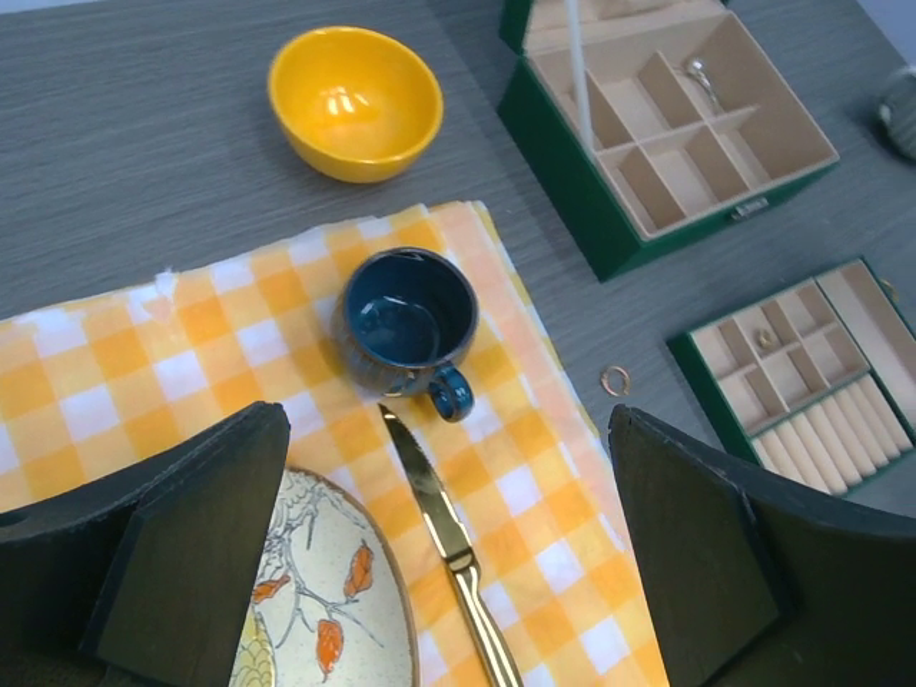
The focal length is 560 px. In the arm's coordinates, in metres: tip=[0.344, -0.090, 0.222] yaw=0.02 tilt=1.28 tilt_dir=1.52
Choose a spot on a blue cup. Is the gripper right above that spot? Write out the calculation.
Blue cup: at (405, 314)
Spot straight below the gripper: (374, 504)
Offset right in the image: about 0.013 m
Offset up in the image: about 0.122 m
Image right, in the arm's axes = (cos(yaw), sin(yaw)) = (cos(0.02), sin(0.02)) = (1.000, 0.020)
Image up, in the arm's axes = (-sin(yaw), cos(yaw)) = (-0.020, 1.000)
Move = offset right * image right + offset up * image up = 0.013 * (1.000, 0.020) + 0.122 * (-0.020, 1.000) = (0.011, 0.122) m
Target = tip + move = (0.344, -0.090) + (0.011, 0.122) = (0.355, 0.032) m
Distance to move = sqrt(0.011^2 + 0.122^2) = 0.122 m
Lined up (within 0.02 m)? 0.122 >= 0.02, so no
